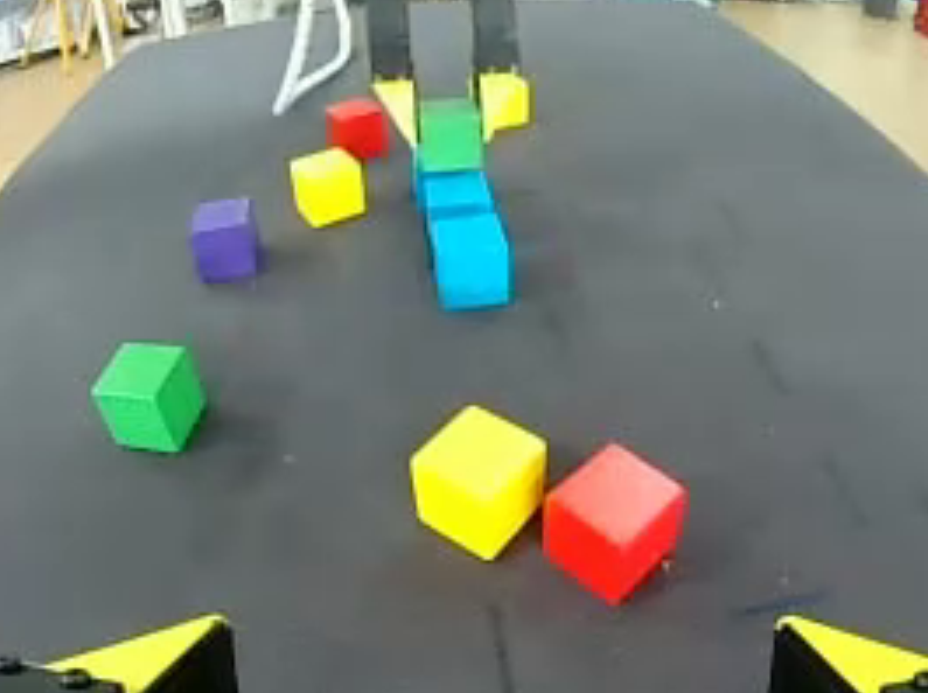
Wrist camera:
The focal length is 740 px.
Q1. Looking at the picture, what's the actual width of the yellow cube near [481, 474] in cm? Round it.
A1. 4 centimeters.

